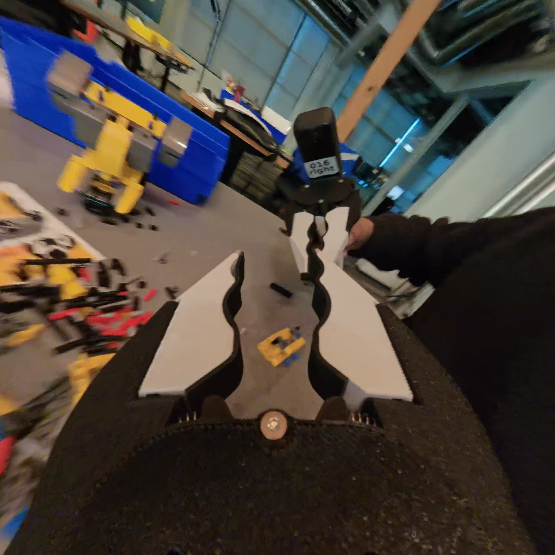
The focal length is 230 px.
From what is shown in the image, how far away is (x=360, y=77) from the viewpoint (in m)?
4.867

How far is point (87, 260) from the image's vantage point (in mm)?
223

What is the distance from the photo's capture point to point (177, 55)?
3.613 m

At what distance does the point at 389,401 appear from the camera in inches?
2.40

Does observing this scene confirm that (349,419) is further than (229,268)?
No

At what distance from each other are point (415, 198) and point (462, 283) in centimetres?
503.5

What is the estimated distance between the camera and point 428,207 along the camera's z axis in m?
2.661

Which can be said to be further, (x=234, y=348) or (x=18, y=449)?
(x=18, y=449)

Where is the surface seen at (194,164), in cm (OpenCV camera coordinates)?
(-13.5, -18.4, 37.8)

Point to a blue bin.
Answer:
(189, 152)

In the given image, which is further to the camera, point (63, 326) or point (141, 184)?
point (141, 184)

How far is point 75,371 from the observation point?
0.506 feet

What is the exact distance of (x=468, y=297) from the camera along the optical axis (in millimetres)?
279

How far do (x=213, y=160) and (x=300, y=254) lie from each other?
0.243 m

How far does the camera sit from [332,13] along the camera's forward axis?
4.347 metres

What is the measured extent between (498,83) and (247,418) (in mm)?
4007

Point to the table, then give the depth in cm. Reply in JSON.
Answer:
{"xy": [195, 240], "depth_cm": 35.3}

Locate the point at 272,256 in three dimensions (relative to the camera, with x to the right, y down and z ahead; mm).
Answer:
(-10, -42, 456)

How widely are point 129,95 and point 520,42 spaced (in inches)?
155.68
